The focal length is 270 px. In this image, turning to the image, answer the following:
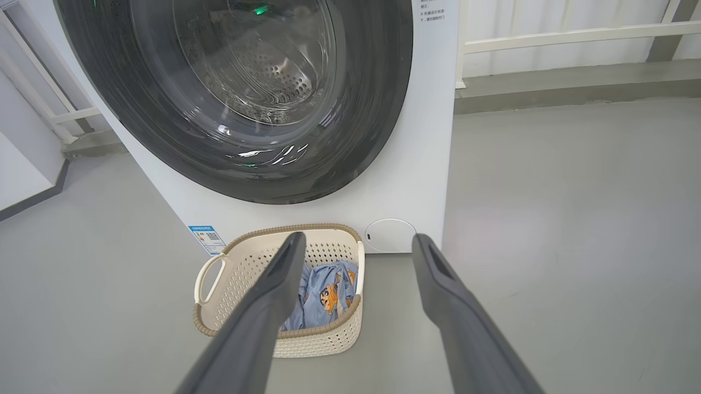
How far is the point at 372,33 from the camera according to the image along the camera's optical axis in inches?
12.38

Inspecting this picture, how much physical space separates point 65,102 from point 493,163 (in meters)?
2.016

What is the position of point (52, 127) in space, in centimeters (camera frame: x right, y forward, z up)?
(-162.7, 142.4, 37.2)

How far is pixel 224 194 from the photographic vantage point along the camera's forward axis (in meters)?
0.499

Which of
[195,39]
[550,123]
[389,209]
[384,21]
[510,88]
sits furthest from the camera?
[510,88]

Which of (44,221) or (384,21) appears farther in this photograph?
(44,221)

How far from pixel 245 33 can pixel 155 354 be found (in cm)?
61.6

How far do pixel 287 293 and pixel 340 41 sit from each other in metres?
0.354

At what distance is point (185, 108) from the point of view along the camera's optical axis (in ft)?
1.454

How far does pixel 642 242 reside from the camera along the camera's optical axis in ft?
1.726

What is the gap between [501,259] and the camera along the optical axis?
0.563 meters

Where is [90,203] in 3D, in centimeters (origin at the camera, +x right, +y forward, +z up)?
(-106.4, 108.9, -3.5)

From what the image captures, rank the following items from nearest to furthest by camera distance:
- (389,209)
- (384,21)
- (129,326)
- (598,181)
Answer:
1. (384,21)
2. (389,209)
3. (129,326)
4. (598,181)

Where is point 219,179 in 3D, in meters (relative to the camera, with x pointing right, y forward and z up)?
(-0.227, 0.481, 0.027)

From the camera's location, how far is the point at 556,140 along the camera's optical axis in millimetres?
860

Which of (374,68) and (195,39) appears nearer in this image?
(374,68)

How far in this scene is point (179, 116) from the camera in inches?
17.44

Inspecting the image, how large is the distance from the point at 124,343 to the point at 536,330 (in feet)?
2.639

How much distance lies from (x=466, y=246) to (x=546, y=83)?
87.9 cm

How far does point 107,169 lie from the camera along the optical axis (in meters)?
1.338

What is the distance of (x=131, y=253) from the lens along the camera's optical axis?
0.790 meters

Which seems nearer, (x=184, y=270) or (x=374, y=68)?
(x=374, y=68)

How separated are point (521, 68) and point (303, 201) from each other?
1249 millimetres
